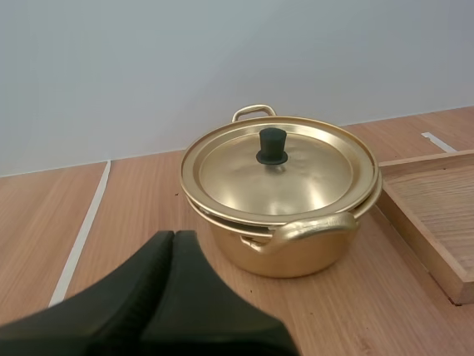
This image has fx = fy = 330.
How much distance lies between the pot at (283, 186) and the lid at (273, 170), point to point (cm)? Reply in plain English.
The distance from the pot at (283, 186) to the lid at (273, 170) is 2.2 cm.
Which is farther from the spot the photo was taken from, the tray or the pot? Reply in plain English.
Comparing the pot and the tray, the more distant object is the tray.
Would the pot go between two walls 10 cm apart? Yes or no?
No.
